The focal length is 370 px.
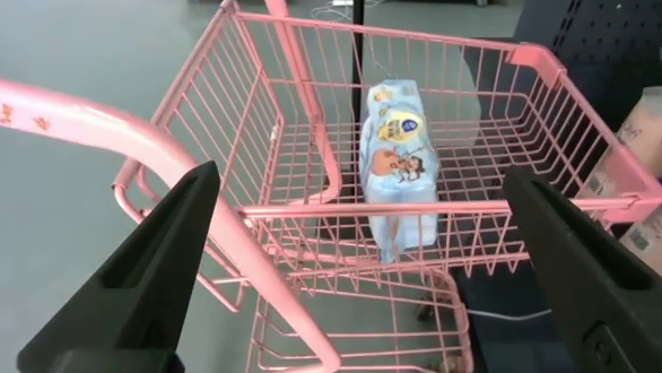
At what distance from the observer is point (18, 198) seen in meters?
1.219

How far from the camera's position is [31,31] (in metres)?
1.987

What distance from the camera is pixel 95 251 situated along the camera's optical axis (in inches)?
43.59

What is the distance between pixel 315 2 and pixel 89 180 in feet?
5.991

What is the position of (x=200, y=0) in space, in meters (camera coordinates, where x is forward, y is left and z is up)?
(2.254, 0.784, 1.110)

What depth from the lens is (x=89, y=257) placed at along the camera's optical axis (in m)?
1.092

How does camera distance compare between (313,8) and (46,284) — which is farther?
(313,8)

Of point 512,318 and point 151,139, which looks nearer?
point 151,139

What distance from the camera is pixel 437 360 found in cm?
82.6

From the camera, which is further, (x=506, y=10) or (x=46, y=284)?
(x=506, y=10)

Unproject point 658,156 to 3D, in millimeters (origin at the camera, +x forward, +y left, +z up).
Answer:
(466, -410, 38)

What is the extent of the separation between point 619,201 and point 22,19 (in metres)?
2.767

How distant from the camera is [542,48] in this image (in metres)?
0.506

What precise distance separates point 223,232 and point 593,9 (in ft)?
1.861

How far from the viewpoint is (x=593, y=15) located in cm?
51.3

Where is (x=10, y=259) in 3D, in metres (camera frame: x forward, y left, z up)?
(1.074, 0.920, -0.210)

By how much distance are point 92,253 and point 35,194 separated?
0.340 m

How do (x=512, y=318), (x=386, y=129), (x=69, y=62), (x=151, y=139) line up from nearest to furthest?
1. (x=151, y=139)
2. (x=386, y=129)
3. (x=512, y=318)
4. (x=69, y=62)

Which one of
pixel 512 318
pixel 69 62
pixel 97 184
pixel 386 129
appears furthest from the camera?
pixel 69 62

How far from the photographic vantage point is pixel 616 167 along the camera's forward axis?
0.367m

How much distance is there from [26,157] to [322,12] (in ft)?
5.705

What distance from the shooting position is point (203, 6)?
7.305 ft

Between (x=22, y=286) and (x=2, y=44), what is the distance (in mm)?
1530
